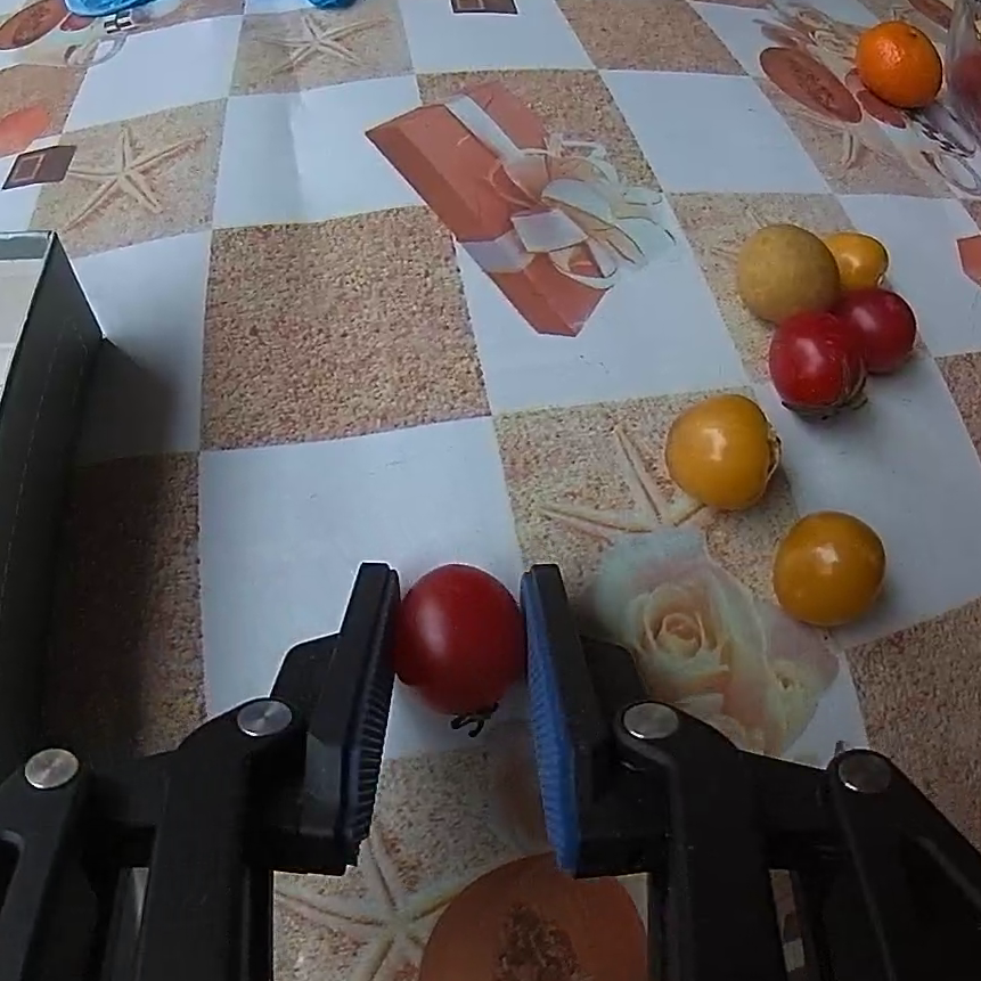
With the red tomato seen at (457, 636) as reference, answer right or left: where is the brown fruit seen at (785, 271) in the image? right
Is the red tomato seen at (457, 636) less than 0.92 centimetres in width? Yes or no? no
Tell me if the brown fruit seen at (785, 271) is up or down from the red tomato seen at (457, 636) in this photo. up
